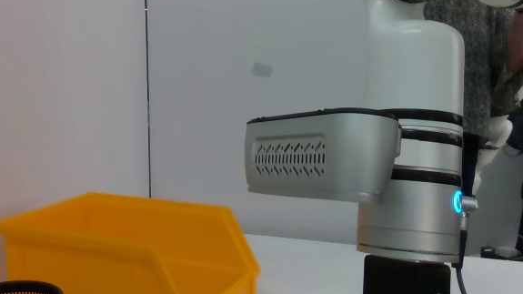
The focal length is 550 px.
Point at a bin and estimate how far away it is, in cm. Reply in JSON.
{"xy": [145, 268], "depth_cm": 45.4}
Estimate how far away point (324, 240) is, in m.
0.87
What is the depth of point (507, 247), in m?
2.02
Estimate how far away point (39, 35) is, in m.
0.68
